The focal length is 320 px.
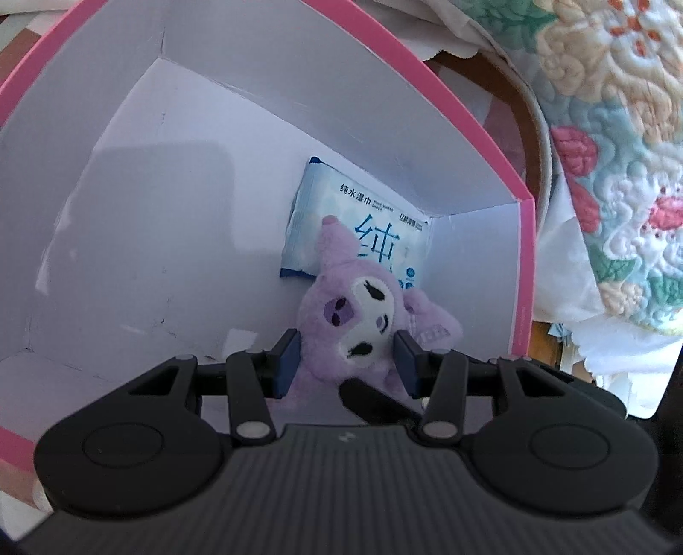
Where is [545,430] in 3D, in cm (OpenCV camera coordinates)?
(4.5, 3.7, 5.3)

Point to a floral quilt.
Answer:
[618, 127]

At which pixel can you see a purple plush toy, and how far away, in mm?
(363, 311), 135 mm

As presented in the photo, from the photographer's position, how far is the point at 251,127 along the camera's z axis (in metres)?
0.187

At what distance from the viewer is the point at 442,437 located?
0.057 m

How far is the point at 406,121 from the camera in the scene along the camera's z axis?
17.8 centimetres

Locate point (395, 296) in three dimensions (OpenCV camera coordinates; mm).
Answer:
(24, 16, 150)

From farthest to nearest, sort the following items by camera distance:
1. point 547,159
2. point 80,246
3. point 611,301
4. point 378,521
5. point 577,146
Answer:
point 611,301
point 547,159
point 577,146
point 80,246
point 378,521

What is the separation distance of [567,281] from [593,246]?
0.055 m

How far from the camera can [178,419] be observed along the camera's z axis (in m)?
0.059

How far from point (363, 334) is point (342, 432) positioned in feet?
0.243

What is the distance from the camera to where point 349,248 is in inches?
6.48

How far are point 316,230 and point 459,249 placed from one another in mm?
127

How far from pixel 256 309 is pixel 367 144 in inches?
5.16

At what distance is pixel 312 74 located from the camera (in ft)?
0.512

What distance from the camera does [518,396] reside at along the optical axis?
68 mm

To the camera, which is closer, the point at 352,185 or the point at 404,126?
the point at 404,126

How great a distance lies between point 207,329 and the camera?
0.162 meters
